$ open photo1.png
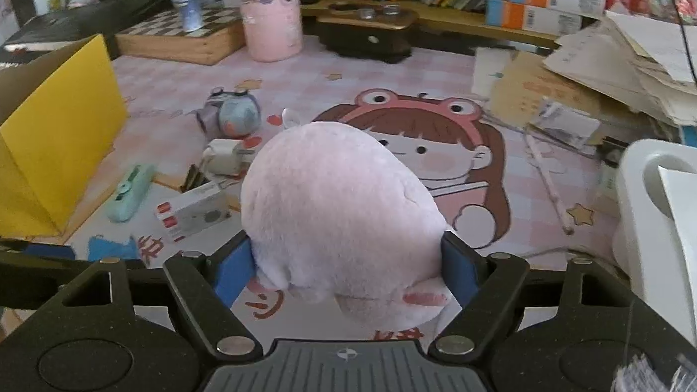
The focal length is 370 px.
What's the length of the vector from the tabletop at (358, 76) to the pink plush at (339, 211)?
Around 0.353 m
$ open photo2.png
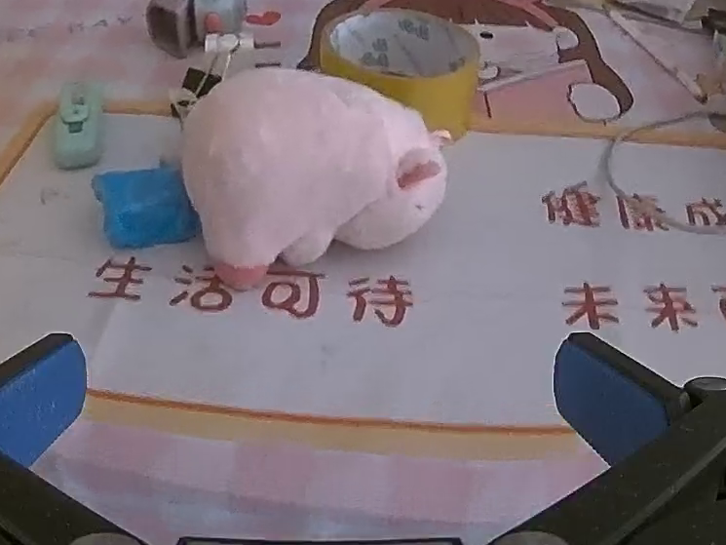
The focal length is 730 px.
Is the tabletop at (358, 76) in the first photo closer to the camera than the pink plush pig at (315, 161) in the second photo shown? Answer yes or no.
No
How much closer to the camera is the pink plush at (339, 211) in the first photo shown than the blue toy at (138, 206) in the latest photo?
0.180 m
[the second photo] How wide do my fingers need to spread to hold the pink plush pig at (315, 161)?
Around 0.070 m
